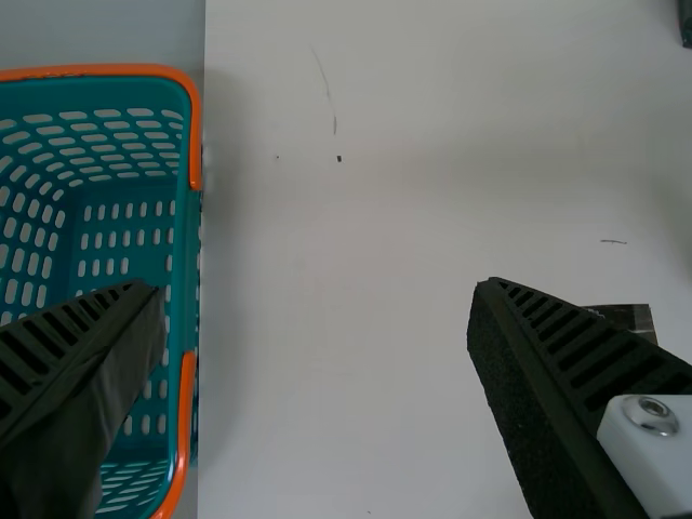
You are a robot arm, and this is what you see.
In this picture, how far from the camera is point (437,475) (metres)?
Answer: The depth is 0.328 metres.
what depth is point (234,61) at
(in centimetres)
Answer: Looks like 42.4 centimetres.
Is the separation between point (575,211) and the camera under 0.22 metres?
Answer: No
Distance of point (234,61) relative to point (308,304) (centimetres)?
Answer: Around 25.9 centimetres, point to point.
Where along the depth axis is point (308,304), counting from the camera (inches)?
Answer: Close to 14.3 inches.
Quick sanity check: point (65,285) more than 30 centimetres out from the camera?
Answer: Yes
